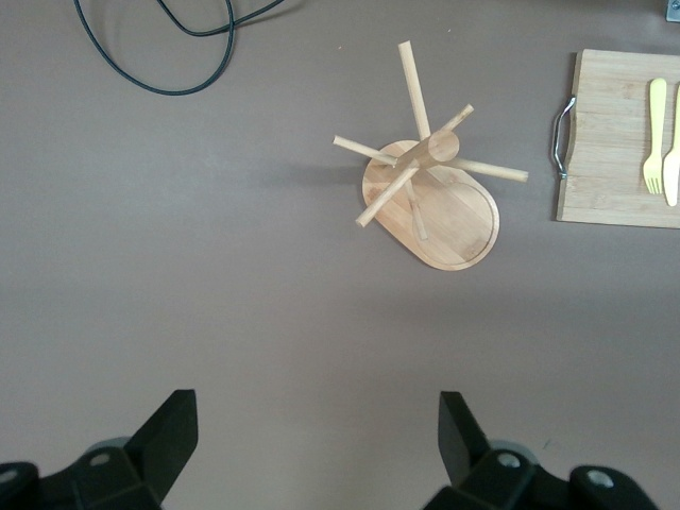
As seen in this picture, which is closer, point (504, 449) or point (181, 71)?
point (504, 449)

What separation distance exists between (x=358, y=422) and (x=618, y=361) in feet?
1.381

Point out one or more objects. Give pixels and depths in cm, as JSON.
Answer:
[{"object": "wooden mug tree", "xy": [431, 186], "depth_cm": 59.3}]

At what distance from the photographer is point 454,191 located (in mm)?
594

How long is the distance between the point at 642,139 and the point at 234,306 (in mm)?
639

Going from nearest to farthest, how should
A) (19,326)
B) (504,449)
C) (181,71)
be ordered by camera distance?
(504,449)
(181,71)
(19,326)

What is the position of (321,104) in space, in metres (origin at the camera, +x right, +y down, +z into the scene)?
(-0.031, -0.219, 0.582)

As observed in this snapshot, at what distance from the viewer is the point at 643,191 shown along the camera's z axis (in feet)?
1.948

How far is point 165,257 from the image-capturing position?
0.604 m

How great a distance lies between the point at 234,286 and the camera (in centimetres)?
61.2

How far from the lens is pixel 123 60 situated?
0.567 metres

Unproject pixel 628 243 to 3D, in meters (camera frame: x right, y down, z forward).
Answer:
(0.432, -0.024, 0.619)

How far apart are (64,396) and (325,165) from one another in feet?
1.751

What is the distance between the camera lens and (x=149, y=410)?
634 millimetres

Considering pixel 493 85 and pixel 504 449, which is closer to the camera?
pixel 504 449

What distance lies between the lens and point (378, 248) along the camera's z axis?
2.002ft

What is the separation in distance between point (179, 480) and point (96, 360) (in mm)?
231

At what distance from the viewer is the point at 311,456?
2.137 feet
